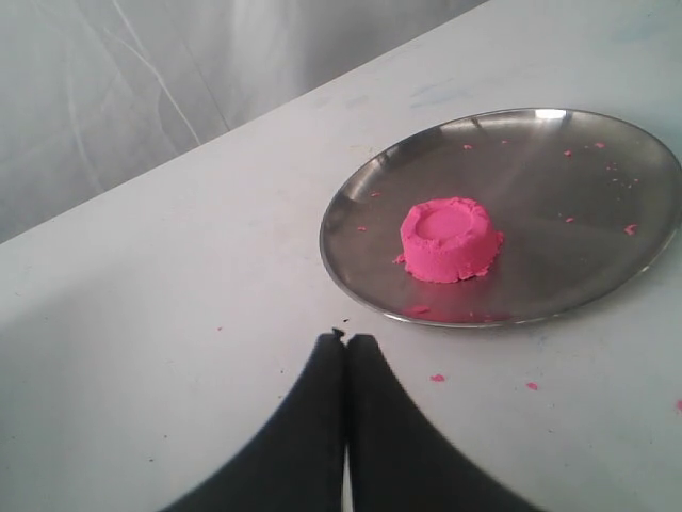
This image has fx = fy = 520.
Query: How much do the fingers need to go left or right to get in line with the dough in centimetres? No need to be exact.
Result: right by 7 cm
Query: Compared with the jaws, is the plate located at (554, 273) on the left or the right?
Result: right
Query: How far must the jaws travel forward to reach the level of the dough in centimetres? No need to be exact.
Result: about 22 cm
Query: Along the approach direction, how far must the gripper still advance to reach the plate in centimetres? No need to be exact.
Result: about 20 cm
